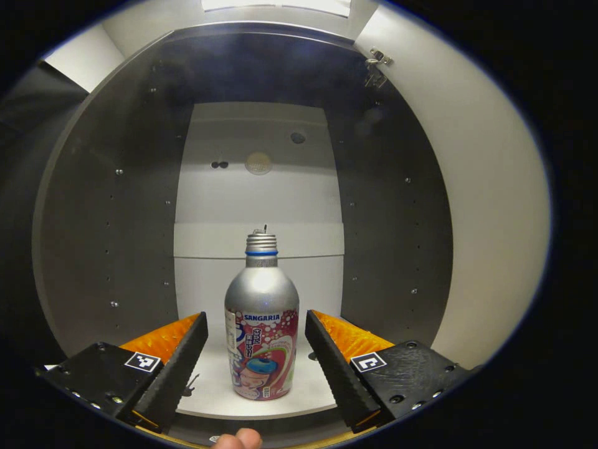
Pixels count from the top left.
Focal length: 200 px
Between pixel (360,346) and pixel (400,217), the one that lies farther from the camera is pixel (400,217).
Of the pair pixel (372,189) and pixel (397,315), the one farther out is pixel (372,189).
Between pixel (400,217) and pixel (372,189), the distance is 82 millimetres.
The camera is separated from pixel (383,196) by 277 millimetres.
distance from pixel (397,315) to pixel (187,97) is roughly 600 millimetres
